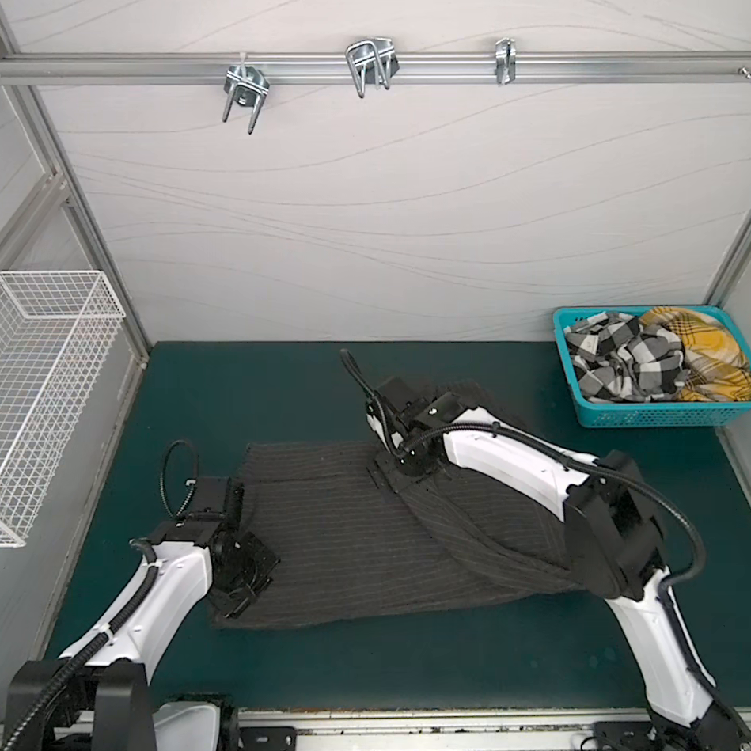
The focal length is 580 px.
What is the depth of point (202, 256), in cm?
110.1
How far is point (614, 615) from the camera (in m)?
0.644
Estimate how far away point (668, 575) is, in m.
0.571
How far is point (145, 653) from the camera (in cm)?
46.9
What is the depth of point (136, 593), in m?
0.522
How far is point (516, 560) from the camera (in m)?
0.877
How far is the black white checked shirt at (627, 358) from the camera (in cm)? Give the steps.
Endpoints: (627, 314), (627, 401)
Actual size ≈ 16.4 cm
Apparent size = 401 − 314 = 87 px
Depth = focal length × actual size / apparent size = 580 × 16.4 / 87 = 109.3 cm
